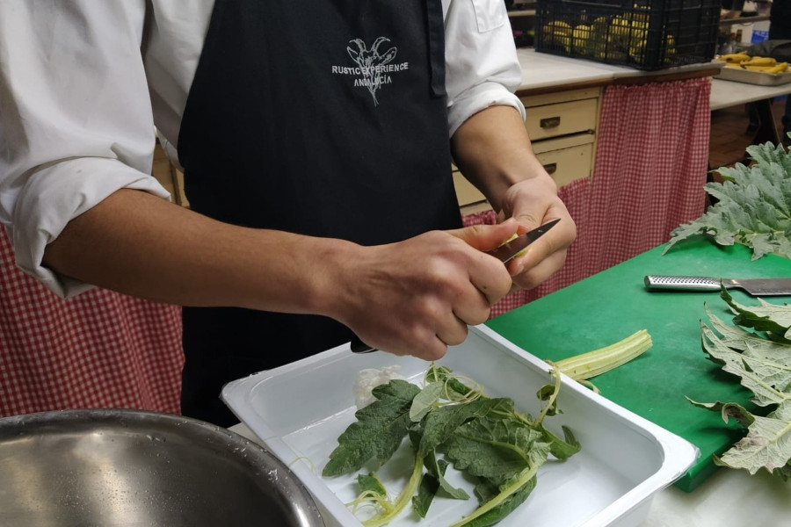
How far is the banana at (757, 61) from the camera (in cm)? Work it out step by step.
Opposite edges: (743, 61), (777, 62)
Actual size ≈ 18.2 cm
Size in pixels = √((777 - 743)² + (62 - 61)²) = 34 px
Focal length ≈ 640 px
Depth = focal length × actual size / size in pixels = 640 × 18.2 / 34 = 342.6 cm
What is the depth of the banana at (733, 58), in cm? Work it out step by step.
Opposite edges: (722, 61), (751, 56)
Actual size ≈ 16.4 cm
Size in pixels = √((751 - 722)² + (61 - 56)²) = 29 px
Depth = focal length × actual size / size in pixels = 640 × 16.4 / 29 = 361.9 cm
